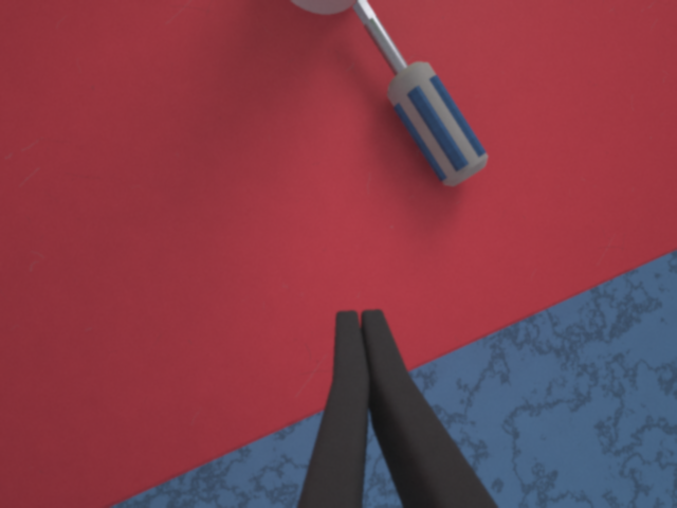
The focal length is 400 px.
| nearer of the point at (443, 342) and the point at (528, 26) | point at (443, 342) |
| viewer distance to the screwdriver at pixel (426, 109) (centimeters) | 16.8 |
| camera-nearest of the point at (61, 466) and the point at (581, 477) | point at (61, 466) |
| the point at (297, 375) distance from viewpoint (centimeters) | 16.5 |
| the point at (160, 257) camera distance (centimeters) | 15.8 |
